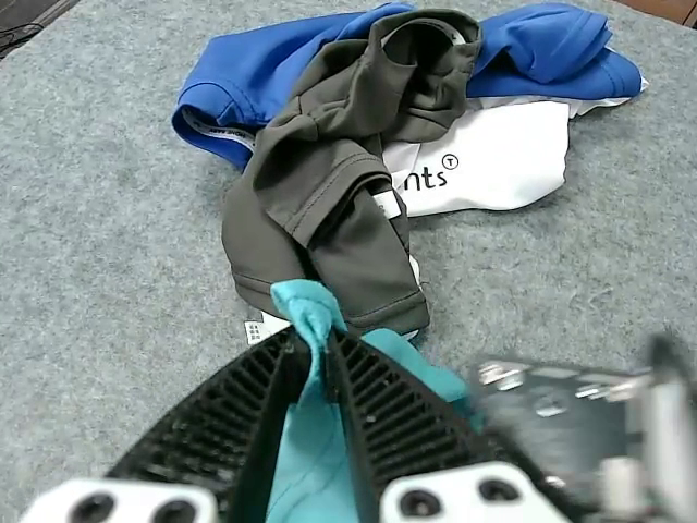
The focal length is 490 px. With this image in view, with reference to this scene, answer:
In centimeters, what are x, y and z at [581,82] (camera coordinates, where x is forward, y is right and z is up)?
(34.6, 17.1, 12.1)

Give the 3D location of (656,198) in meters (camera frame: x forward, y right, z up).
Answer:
(0.323, 0.209, 0.037)

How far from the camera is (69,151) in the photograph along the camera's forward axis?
0.404m

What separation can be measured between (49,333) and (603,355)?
0.350 metres

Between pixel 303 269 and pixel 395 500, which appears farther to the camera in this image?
pixel 303 269

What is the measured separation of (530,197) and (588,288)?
0.068 metres

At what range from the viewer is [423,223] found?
339mm

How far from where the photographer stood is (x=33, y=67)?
45.3cm

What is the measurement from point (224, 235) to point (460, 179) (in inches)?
6.38

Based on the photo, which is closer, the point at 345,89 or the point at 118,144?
the point at 345,89

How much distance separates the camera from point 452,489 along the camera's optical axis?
0.074 m

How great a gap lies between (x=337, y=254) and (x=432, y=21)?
16.7 cm

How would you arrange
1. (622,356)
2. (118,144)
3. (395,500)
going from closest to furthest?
(395,500)
(622,356)
(118,144)

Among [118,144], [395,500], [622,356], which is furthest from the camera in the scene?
[118,144]

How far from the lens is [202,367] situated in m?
0.305

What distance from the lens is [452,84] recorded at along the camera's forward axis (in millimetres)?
324

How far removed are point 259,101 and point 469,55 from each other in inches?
5.55

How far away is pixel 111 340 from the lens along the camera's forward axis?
32.7 centimetres

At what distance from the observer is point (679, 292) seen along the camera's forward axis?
29.6 centimetres

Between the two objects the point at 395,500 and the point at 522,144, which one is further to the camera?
the point at 522,144

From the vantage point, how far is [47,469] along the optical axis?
0.984ft

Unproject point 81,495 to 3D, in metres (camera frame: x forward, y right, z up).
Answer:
(0.071, -0.036, -0.034)
